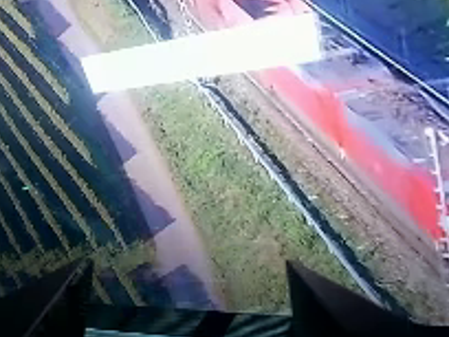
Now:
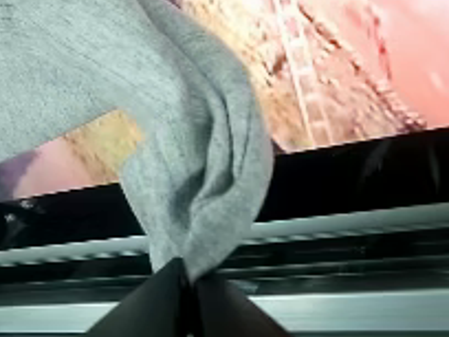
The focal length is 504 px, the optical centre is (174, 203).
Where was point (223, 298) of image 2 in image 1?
on the gripper
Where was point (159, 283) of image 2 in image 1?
on the gripper
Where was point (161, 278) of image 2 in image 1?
on the gripper
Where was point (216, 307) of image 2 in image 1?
on the gripper
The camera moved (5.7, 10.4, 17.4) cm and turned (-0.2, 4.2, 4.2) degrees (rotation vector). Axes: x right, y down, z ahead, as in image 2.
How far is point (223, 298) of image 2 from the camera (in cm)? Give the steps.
In image 1: it moves with the camera, so can't triangulate
Estimated depth ≈ 13.0 cm
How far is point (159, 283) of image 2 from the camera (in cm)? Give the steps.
In image 1: it moves with the camera, so can't triangulate
Estimated depth ≈ 14.0 cm
